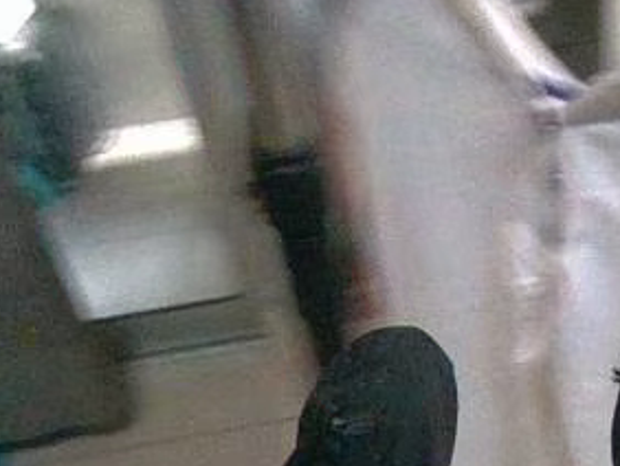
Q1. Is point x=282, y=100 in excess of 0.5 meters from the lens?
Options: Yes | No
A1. No

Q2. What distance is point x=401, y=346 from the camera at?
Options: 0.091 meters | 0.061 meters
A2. 0.091 meters

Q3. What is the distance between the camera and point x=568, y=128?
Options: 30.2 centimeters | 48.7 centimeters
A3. 30.2 centimeters

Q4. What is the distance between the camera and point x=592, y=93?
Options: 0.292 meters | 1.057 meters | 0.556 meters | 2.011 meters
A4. 0.292 meters

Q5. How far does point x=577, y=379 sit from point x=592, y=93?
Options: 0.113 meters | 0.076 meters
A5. 0.113 meters

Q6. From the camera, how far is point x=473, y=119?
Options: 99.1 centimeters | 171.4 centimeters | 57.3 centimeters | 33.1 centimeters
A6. 33.1 centimeters

